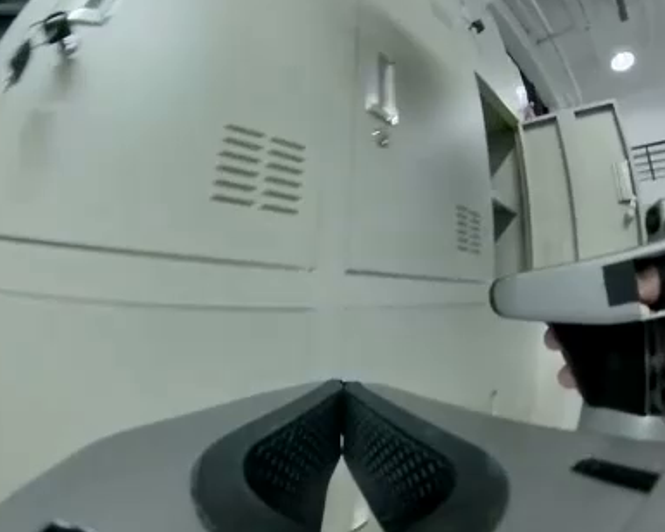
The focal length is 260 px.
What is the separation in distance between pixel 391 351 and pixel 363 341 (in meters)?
0.043

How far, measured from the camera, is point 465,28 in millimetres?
438

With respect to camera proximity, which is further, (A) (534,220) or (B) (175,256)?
(A) (534,220)

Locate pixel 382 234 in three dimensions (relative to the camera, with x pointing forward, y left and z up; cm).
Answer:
(25.6, -5.0, 3.2)

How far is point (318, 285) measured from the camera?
217 mm

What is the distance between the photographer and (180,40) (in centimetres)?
15.0

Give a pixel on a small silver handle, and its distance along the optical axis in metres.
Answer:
(382, 94), 0.265 metres

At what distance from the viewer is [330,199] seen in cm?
22.4

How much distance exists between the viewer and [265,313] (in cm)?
19.4

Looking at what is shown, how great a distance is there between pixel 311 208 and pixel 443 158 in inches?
8.76

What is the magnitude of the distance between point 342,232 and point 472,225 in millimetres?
237

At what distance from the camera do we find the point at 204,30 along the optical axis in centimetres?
15.9

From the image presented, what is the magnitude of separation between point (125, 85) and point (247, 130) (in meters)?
0.099

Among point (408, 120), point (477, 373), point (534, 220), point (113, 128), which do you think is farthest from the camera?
point (534, 220)

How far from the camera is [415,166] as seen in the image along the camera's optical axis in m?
0.288

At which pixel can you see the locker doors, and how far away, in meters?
(152, 111), 0.145 meters

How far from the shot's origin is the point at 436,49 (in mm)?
345

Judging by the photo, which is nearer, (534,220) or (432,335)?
(432,335)

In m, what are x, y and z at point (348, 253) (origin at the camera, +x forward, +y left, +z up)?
(0.233, -0.014, 0.012)
